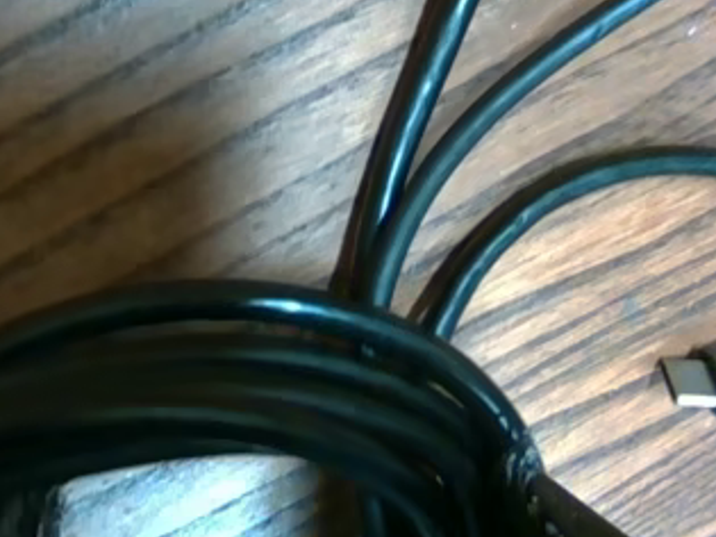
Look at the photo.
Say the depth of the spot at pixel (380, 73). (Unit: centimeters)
About 9.8 cm.

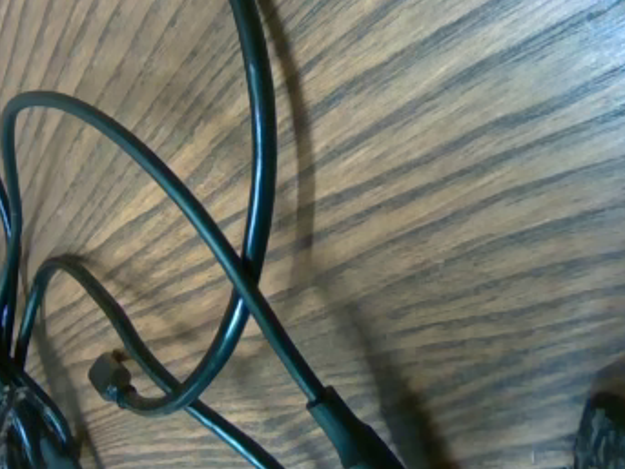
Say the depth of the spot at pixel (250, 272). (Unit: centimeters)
About 12.2 cm.

